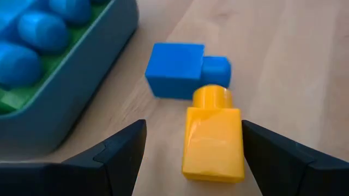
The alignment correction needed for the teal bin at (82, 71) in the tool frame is 3.1 inches to the left and 1.2 inches up.
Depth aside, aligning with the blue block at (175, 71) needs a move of 0.4 inches to the left and 1.3 inches up.
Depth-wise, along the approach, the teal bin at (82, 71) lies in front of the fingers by 1.2 inches.
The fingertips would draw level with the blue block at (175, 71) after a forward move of 1.0 inches.
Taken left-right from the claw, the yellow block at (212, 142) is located 0.4 inches to the right.
